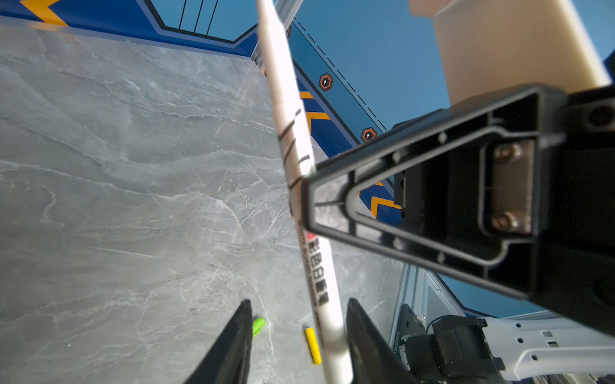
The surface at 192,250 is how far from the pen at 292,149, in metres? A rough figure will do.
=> 0.27 m.
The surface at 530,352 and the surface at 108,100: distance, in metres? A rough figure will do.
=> 0.66 m.
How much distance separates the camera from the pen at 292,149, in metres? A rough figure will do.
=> 0.07 m.
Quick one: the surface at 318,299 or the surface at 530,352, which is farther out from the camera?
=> The surface at 530,352.
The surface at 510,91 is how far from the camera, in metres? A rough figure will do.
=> 0.07 m.
